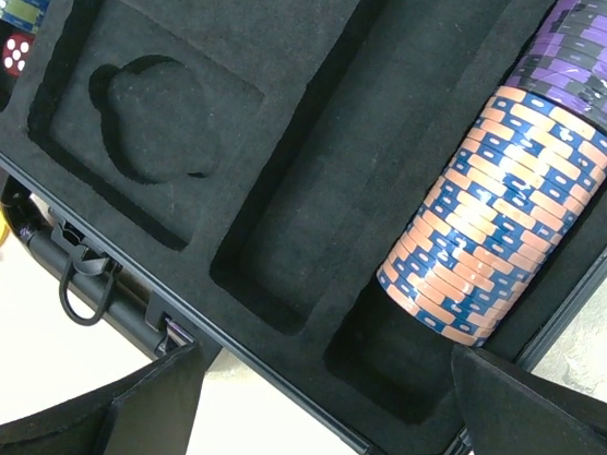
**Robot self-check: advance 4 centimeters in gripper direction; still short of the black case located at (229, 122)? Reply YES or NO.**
YES

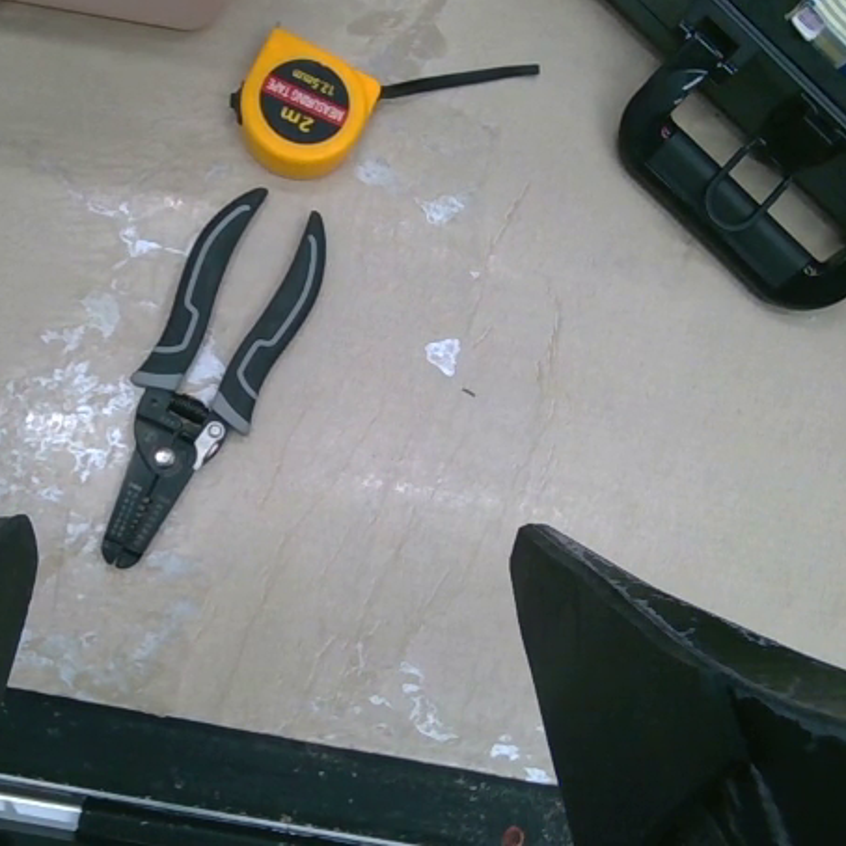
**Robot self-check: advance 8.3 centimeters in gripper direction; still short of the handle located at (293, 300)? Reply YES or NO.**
YES

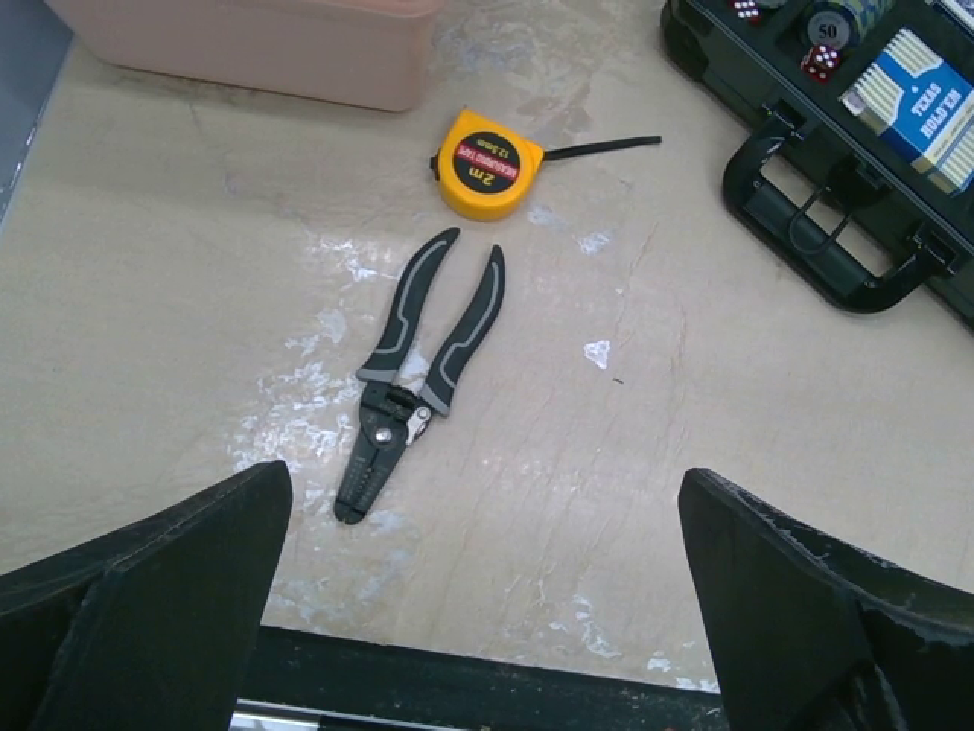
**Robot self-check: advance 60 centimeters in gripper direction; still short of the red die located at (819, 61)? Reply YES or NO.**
NO

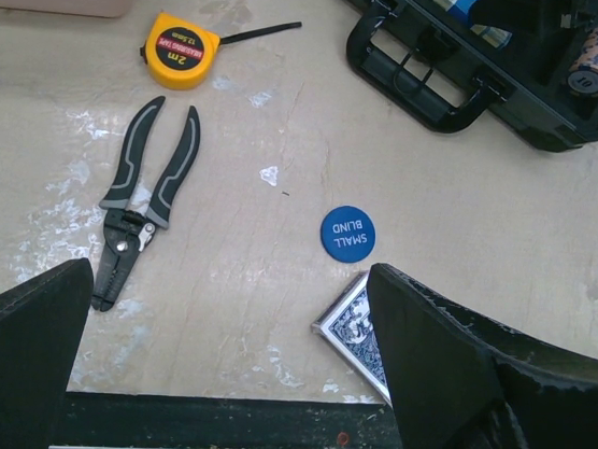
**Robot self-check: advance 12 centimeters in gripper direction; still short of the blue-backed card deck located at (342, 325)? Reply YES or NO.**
NO

